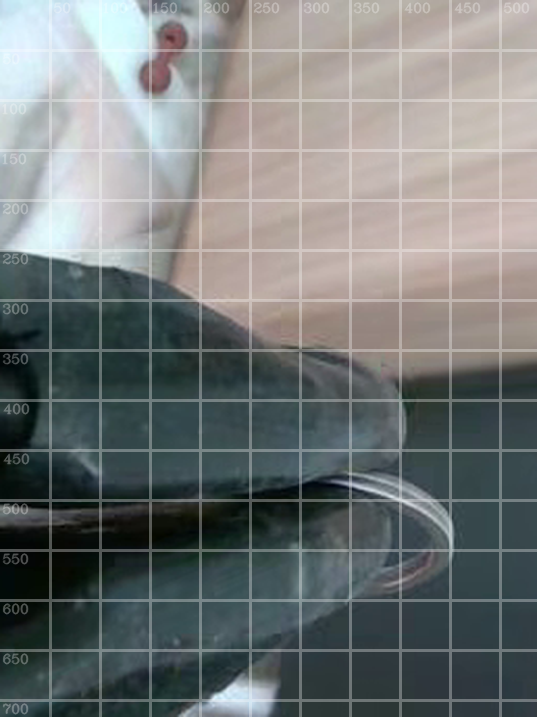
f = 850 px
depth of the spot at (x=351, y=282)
829 millimeters
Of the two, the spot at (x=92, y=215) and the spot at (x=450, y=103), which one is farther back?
the spot at (x=92, y=215)
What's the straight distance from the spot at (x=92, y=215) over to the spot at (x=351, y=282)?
391 millimeters
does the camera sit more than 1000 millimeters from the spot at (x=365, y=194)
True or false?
false
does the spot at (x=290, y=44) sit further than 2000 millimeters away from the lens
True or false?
false
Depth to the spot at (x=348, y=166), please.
905 millimeters
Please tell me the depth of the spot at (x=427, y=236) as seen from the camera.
786 millimeters
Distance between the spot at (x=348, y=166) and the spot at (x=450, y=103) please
124 millimeters
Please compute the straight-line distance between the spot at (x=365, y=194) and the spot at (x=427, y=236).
110 millimeters
